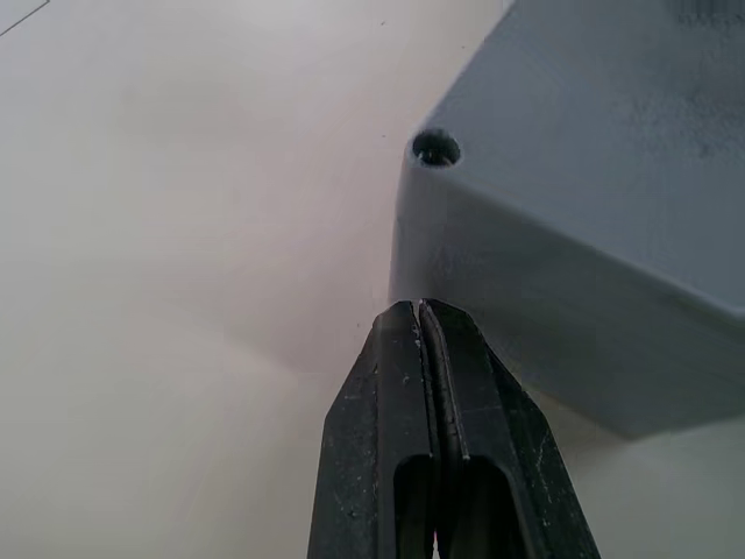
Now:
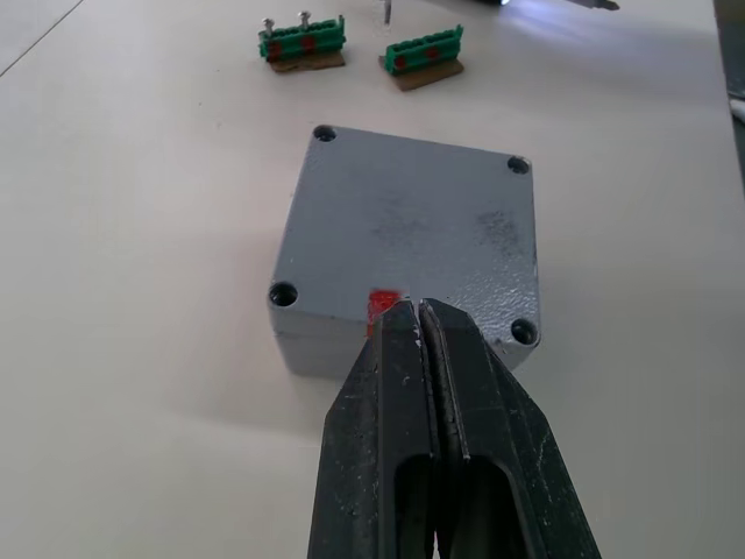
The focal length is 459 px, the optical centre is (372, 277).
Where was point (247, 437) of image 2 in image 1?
hidden
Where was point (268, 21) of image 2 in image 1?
out of view
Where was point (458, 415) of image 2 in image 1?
on the gripper
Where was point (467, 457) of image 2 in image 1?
on the gripper
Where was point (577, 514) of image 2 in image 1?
on the gripper
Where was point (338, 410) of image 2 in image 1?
on the gripper
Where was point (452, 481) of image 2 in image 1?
on the gripper
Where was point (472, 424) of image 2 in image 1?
on the gripper
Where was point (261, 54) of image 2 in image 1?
out of view
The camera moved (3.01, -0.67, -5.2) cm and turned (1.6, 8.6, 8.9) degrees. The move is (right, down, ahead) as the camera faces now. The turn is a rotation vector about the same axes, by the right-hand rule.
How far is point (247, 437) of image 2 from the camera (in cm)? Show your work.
Same point in image 1: hidden, so can't triangulate
Estimated depth ≈ 14.5 cm
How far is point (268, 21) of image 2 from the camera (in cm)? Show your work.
Same point in image 1: out of view, so can't triangulate
Estimated depth ≈ 22.1 cm
